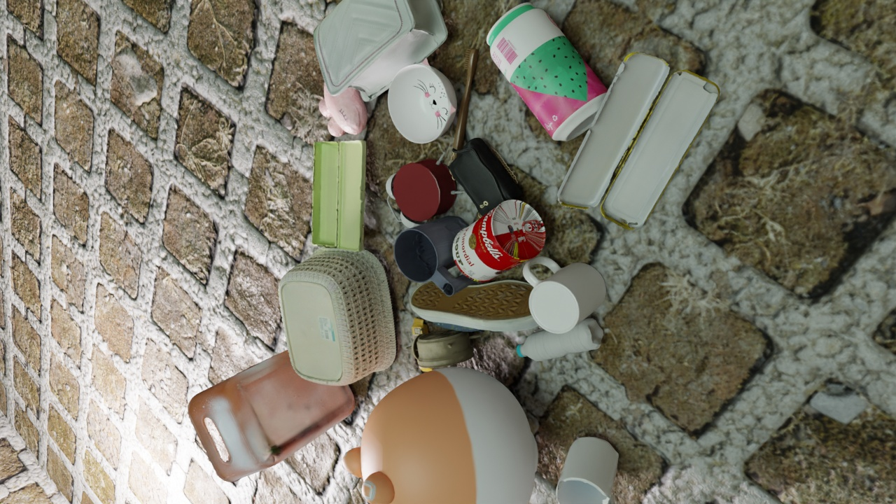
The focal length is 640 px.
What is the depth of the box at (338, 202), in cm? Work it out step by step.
Edge pixels: (340, 141), (337, 248)
Actual size ~ 18.3 cm
Apparent size = sqrt((340 - 337)**2 + (248 - 141)**2) = 107 px
Distance = focal length * actual size / apparent size = 640 * 18.3 / 107 = 109.5 cm
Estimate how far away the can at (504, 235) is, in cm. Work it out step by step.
Edge pixels: (454, 263), (542, 219)
Actual size ~ 13.8 cm
Apparent size = sqrt((542 - 454)**2 + (263 - 219)**2) = 98 px
Distance = focal length * actual size / apparent size = 640 * 13.8 / 98 = 90.1 cm
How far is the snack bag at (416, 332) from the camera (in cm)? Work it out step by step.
Edge pixels: (419, 318), (422, 371)
Actual size ~ 9.3 cm
Apparent size = sqrt((422 - 419)**2 + (371 - 318)**2) = 53 px
Distance = focal length * actual size / apparent size = 640 * 9.3 / 53 = 112.3 cm
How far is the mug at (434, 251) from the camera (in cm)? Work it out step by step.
Edge pixels: (396, 238), (474, 282)
Actual size ~ 13.7 cm
Apparent size = sqrt((474 - 396)**2 + (282 - 238)**2) = 90 px
Distance = focal length * actual size / apparent size = 640 * 13.7 / 90 = 97.4 cm
